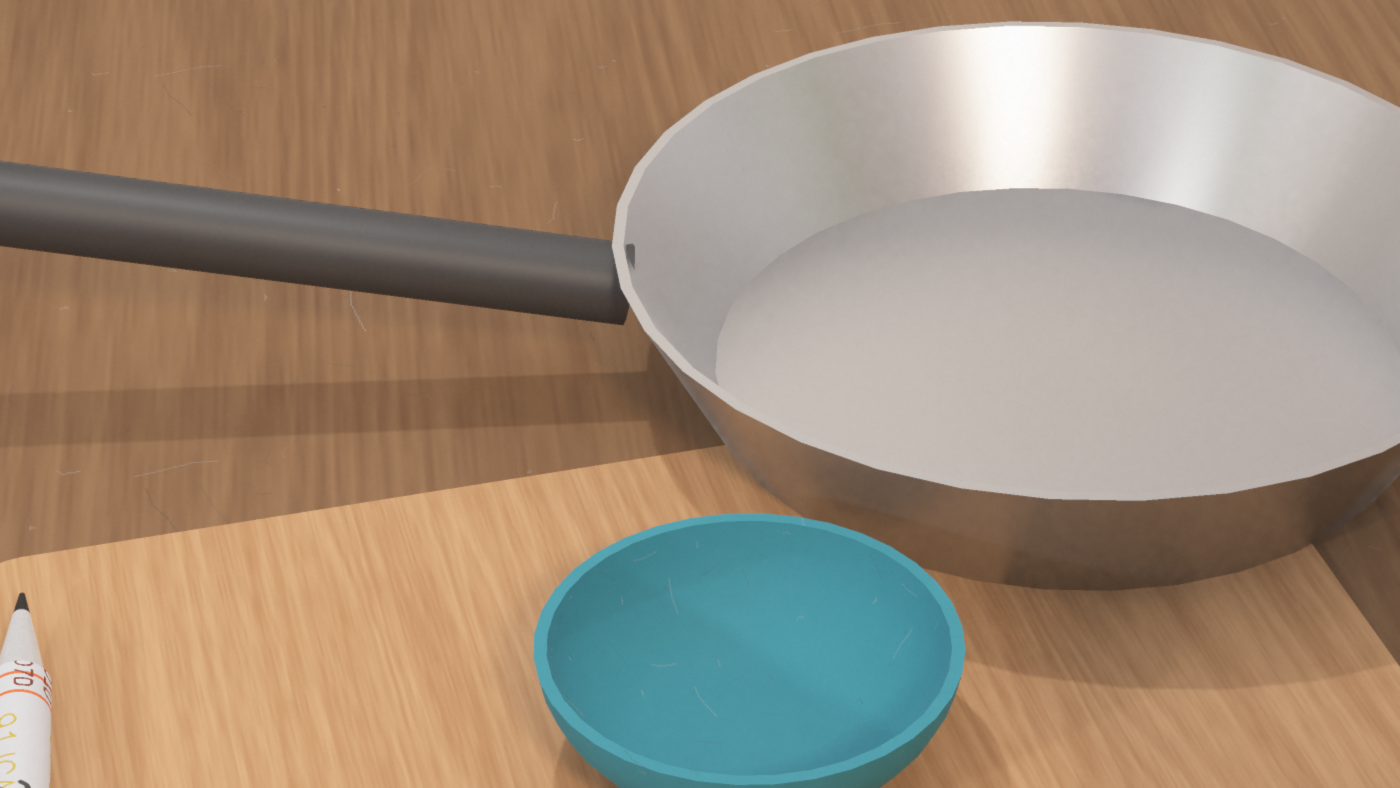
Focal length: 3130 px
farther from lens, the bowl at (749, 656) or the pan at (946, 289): the pan
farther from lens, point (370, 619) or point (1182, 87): point (1182, 87)
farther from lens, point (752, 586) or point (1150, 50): point (1150, 50)
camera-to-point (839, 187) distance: 35.8 inches
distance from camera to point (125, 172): 37.3 inches
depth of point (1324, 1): 40.7 inches
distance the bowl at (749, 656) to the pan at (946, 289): 6.8 inches
